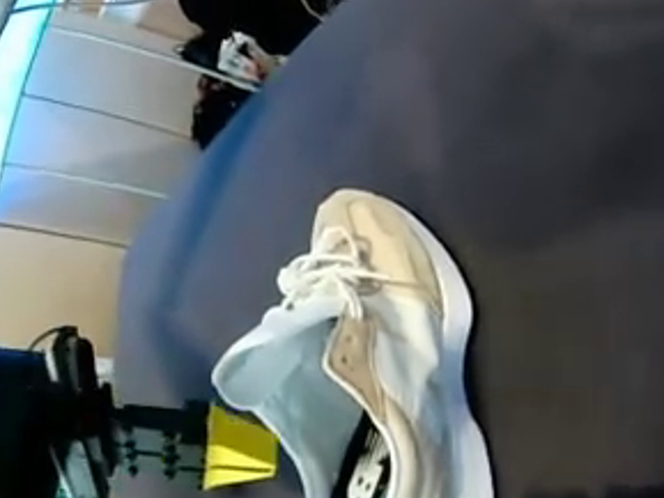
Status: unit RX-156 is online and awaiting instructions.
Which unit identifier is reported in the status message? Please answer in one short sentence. The reported unit identifier is RX-156.
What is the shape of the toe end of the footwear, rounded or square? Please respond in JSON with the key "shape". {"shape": "rounded"}
How far does the shoe @ (375,372) lie from the point of view of this shot? Round it. Roughly 10 in.
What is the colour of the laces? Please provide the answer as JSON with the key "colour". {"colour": "white"}
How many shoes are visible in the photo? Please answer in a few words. One shoe.
